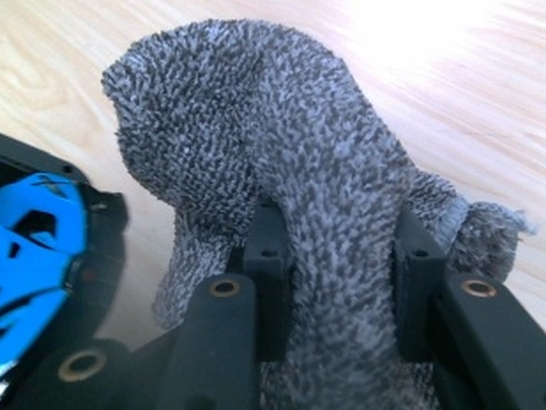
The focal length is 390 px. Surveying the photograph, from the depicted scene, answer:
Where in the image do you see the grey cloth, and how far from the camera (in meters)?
(292, 159), 0.084 meters

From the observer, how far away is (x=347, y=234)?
7.8cm

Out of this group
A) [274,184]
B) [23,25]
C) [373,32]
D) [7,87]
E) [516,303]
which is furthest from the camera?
[23,25]

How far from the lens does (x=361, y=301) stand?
0.076 m

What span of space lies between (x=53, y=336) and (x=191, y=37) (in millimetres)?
79

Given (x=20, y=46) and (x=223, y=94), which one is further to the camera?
(x=20, y=46)

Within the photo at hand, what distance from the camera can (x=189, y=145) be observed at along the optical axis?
9.9cm

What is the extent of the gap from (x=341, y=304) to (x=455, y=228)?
2.58 inches

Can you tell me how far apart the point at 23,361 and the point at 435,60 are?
27.5 centimetres

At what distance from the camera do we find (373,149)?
0.080 meters

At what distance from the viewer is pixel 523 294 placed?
7.04 inches

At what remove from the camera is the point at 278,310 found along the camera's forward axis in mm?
75

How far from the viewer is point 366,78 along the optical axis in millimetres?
263

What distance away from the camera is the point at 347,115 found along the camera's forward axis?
82 millimetres

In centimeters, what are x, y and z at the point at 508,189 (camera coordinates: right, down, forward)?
(13.1, -0.8, 20.5)

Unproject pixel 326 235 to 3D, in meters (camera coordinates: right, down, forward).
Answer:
(0.011, 0.006, 0.079)

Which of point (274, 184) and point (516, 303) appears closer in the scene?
point (516, 303)
